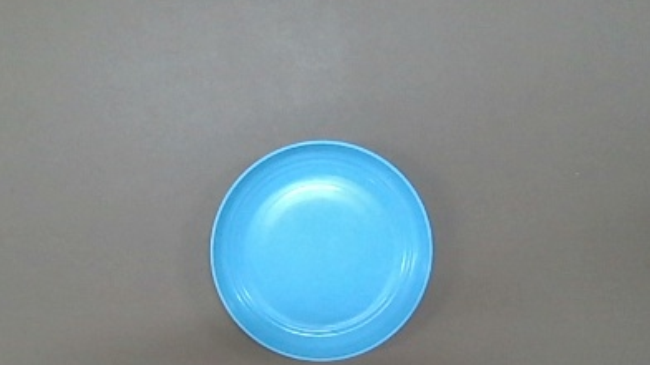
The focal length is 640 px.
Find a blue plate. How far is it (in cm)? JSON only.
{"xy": [322, 229], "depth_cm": 58.6}
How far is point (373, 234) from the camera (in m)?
0.586
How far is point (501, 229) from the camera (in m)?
0.592
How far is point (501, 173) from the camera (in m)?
0.586
